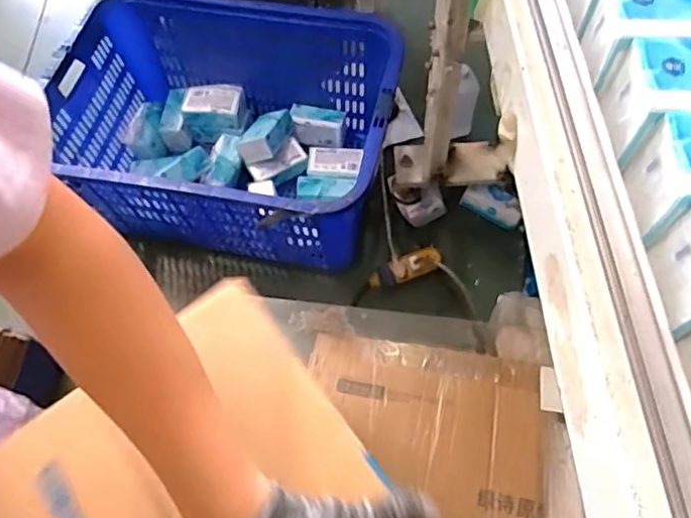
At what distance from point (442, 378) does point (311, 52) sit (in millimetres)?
837

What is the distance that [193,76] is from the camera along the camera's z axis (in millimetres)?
1399

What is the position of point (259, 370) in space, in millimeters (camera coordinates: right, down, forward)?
(-62, 79, 430)

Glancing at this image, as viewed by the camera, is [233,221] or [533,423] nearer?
[533,423]

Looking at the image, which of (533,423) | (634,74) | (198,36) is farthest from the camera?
(198,36)

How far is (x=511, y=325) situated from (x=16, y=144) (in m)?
1.061

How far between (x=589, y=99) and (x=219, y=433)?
12.25 inches

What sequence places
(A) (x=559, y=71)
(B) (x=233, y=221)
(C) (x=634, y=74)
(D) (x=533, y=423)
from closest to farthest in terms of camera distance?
(C) (x=634, y=74), (A) (x=559, y=71), (D) (x=533, y=423), (B) (x=233, y=221)

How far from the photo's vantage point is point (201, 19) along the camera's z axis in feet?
4.139

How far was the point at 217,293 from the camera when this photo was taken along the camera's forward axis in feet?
1.510

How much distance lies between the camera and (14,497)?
1.370 feet

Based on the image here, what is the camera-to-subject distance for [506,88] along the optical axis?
19.47 inches

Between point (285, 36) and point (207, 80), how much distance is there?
10.48 inches

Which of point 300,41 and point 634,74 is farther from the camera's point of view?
point 300,41

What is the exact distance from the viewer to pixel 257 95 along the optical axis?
4.621 ft

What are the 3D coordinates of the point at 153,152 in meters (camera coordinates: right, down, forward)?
(-0.472, -0.264, 1.407)

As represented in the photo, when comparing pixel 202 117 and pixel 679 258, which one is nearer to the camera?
pixel 679 258

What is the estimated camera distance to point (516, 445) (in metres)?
0.683

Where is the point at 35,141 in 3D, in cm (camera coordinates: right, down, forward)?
(-15.3, -5.9, 28.2)

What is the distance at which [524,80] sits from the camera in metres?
0.459

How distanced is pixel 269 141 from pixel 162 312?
1053 millimetres

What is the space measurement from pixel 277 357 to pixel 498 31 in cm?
34.2

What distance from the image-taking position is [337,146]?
4.522 ft
